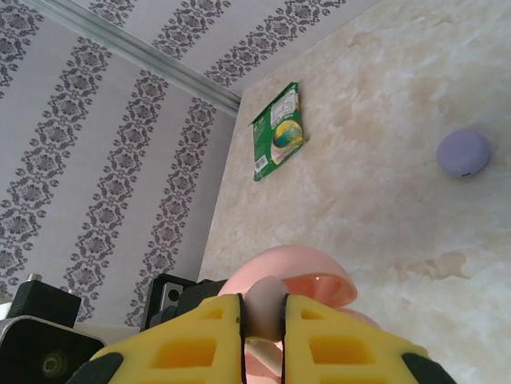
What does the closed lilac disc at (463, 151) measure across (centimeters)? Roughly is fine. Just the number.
5
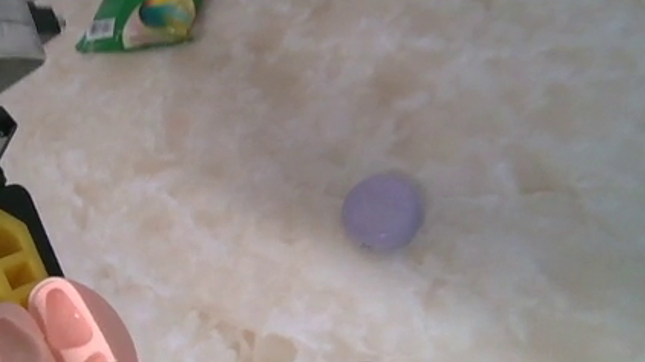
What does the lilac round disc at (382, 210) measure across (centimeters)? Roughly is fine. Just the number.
5
